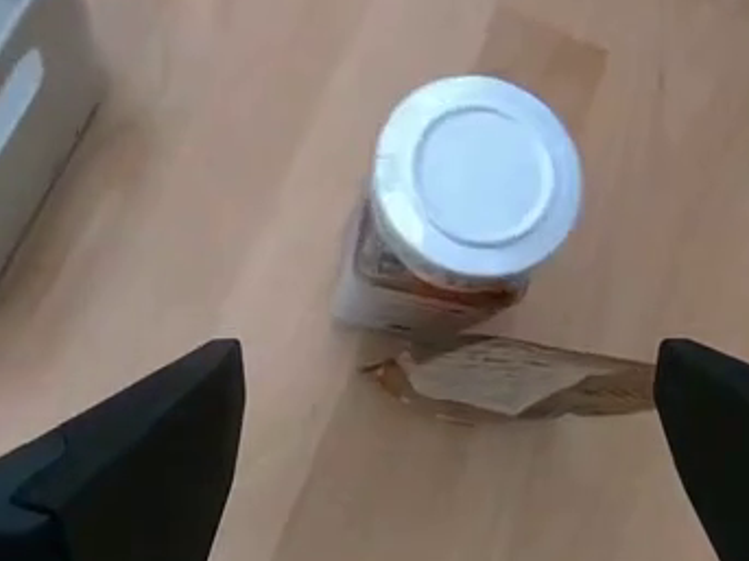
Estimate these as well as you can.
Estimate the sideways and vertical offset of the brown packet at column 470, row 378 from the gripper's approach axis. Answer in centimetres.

Shift 1.2 cm right and 3.2 cm down.

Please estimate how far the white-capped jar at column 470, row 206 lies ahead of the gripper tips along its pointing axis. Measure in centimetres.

That'd be 4.2 cm.

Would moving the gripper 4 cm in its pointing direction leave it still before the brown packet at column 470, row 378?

Yes

